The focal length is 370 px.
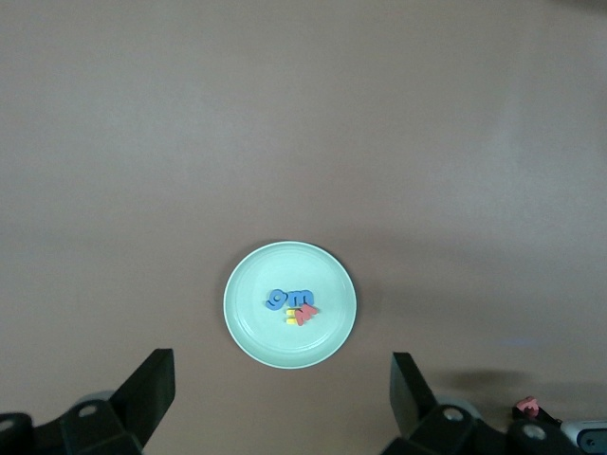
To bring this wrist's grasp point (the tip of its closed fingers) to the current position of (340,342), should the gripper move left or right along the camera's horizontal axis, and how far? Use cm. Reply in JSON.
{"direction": "right", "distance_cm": 6.3}

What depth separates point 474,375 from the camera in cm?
59.8

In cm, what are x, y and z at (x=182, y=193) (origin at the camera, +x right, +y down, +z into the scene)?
(-18.7, -5.7, 55.4)

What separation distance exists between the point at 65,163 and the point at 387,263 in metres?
0.51

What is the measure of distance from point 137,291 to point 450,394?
0.53 m

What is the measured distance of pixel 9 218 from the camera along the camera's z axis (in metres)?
0.55

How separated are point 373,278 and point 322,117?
0.26 metres

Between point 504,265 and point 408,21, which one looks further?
point 504,265

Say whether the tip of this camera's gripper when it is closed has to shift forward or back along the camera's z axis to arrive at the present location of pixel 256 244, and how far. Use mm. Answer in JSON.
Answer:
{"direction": "forward", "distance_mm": 401}

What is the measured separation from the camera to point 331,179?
55.5cm

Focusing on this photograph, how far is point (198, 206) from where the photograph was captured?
0.56m

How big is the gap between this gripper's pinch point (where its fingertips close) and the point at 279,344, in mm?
433

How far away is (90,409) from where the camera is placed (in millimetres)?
110

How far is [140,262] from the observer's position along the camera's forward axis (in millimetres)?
566

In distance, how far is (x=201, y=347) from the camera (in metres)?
0.58

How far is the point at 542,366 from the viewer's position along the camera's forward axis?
23.57 inches

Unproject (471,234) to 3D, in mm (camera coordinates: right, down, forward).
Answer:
(257, 5, 570)

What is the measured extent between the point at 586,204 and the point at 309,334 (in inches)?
18.79

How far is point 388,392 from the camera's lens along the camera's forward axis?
23.59 inches

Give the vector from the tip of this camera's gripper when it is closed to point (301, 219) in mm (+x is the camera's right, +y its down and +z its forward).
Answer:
(2, -81, 398)

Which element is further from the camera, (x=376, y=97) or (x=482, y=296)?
(x=482, y=296)

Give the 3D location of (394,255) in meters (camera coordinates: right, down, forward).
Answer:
(0.136, 0.037, 0.571)

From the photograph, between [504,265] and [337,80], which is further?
[504,265]

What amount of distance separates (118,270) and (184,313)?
12.1cm

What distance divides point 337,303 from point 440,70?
383 millimetres
